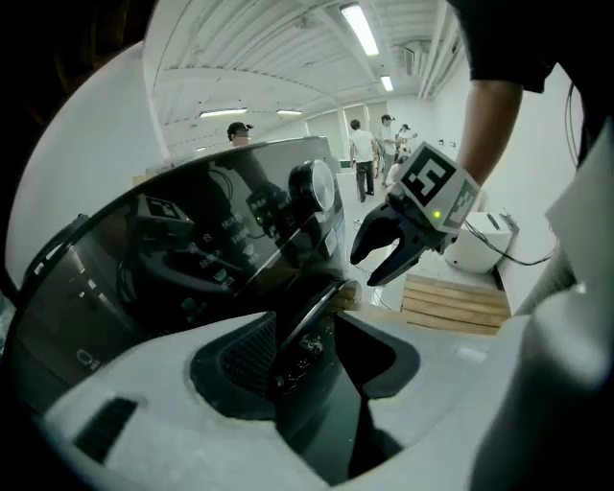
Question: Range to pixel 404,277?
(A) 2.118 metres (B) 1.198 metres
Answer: B

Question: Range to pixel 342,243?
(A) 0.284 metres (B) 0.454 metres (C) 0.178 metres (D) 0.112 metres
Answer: A

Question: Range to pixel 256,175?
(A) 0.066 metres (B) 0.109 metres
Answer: B

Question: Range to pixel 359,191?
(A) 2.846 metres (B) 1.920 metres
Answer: A

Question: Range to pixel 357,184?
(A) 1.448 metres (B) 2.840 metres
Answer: B

